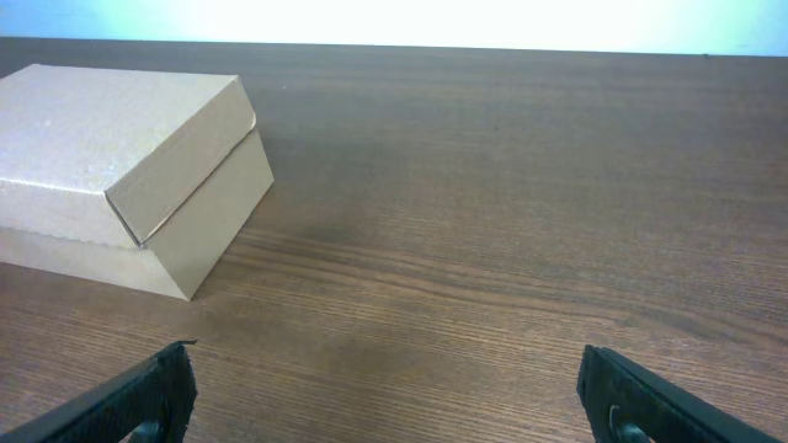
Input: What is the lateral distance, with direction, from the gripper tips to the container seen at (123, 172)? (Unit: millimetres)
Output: left 144mm
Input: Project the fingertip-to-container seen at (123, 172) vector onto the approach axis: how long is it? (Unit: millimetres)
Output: 131mm
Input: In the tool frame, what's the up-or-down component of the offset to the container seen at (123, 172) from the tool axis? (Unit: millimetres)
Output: up 6mm
